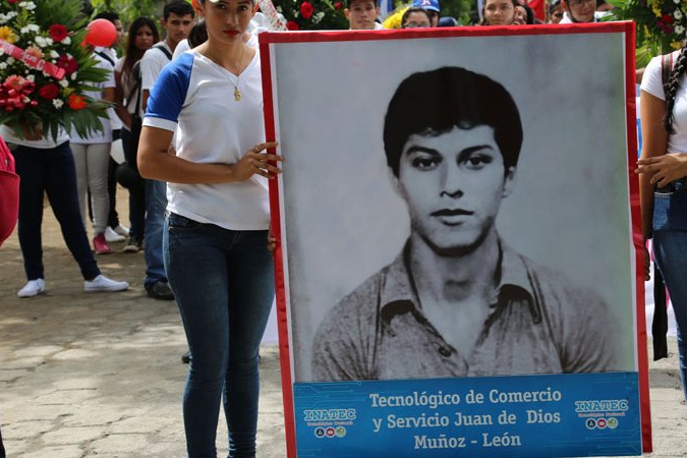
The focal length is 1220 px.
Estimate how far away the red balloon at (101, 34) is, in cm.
1003.9
